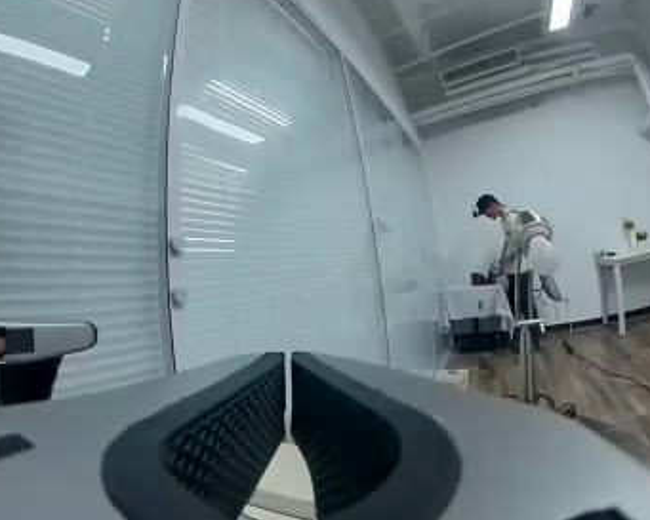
Along the camera's viewing axis, point (500, 172) is 3.17 m out.
Going straight from point (227, 8) to point (500, 172) covers 3.48 m.
The 3D distance between point (502, 12) and point (538, 98) comes to 1.15 m.
The distance from the camera to point (538, 98) is 2.82 m.
Looking at point (227, 8) and point (467, 307), what sits nearer the lens is point (227, 8).
A straight line from point (317, 197) to point (467, 307) would be 2.53 m long.
The distance between the lens and point (65, 100) is 0.33 m.
